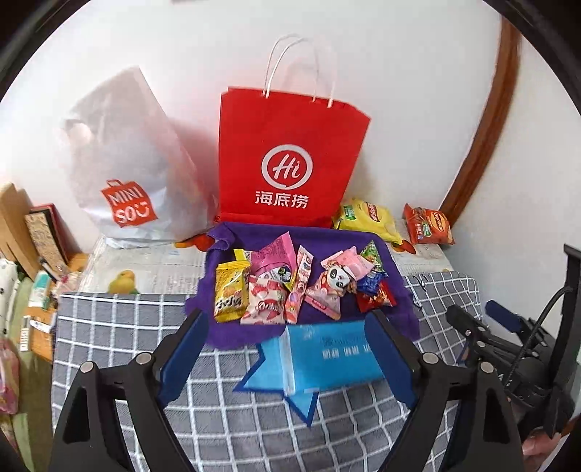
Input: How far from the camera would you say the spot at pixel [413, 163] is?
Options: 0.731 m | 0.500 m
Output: 0.500 m
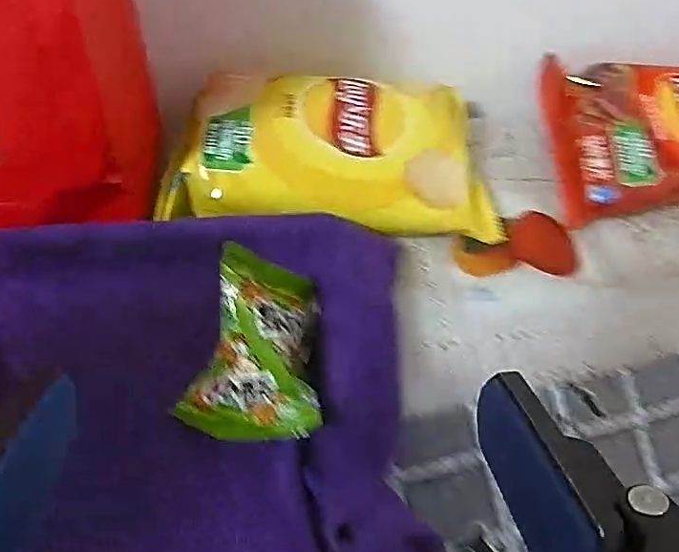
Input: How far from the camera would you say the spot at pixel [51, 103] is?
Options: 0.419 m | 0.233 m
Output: 0.233 m
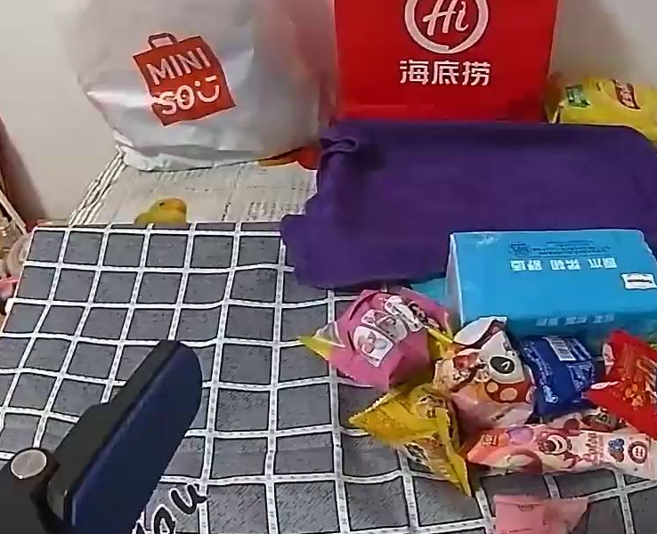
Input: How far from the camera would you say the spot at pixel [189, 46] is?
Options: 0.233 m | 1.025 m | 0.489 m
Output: 0.489 m
